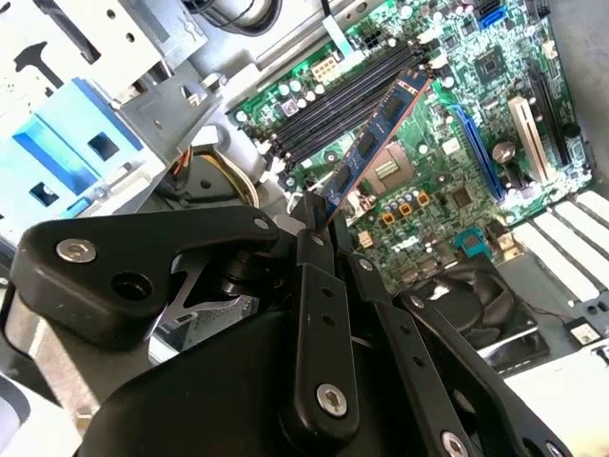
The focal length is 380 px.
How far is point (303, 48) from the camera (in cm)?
30.0
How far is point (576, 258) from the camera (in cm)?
31.4
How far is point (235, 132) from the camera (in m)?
0.335
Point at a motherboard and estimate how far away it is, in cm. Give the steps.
Position in the image: (489, 148)
Edge pixels: (362, 19), (515, 255)
Size in the image = √((515 − 362)² + (255 − 19)²) = 281 px
Real size ≈ 25.2 cm
Distance = focal length × real size / size in the image = 380 × 25.2 / 281 = 34.1 cm
